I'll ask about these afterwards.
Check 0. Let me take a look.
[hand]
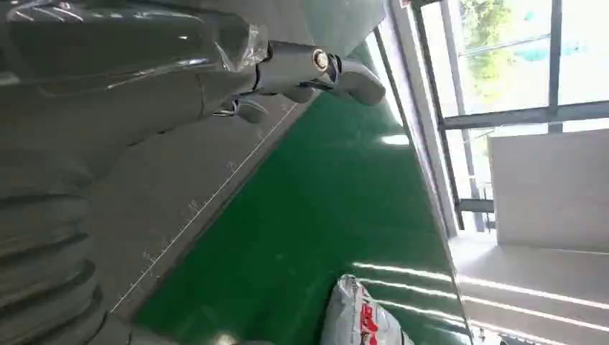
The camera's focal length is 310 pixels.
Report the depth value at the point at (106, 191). 18.5 centimetres
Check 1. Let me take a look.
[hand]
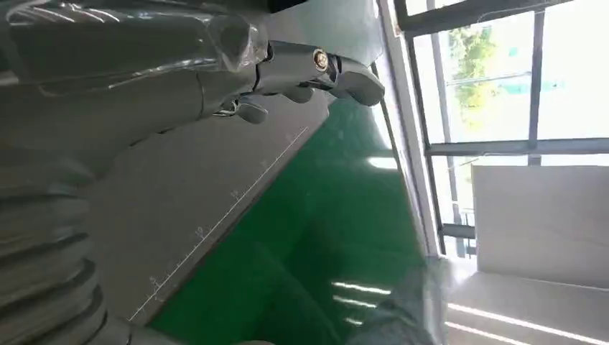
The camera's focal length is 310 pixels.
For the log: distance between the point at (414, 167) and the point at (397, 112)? 53.7 centimetres
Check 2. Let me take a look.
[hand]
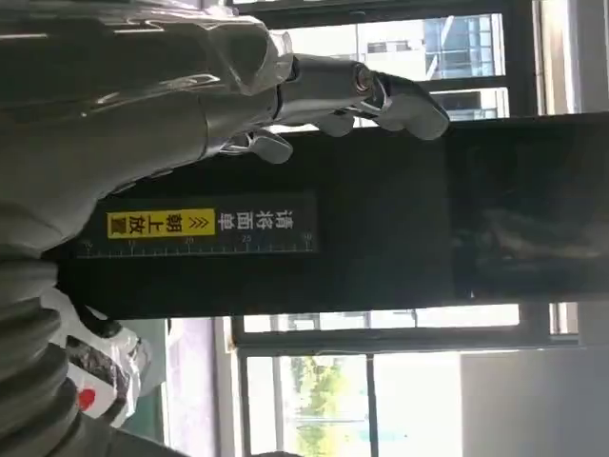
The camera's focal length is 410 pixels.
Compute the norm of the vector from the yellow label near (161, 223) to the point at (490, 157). 27.5 centimetres
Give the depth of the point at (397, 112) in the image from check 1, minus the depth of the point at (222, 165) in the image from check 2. 234.5 centimetres
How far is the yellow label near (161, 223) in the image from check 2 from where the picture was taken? 35.4 centimetres
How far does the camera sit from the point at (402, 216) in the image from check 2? 32.2 centimetres
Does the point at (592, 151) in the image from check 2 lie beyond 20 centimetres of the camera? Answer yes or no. yes
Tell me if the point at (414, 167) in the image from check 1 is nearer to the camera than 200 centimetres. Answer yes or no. no
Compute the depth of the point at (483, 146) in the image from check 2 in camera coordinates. 31.1 centimetres
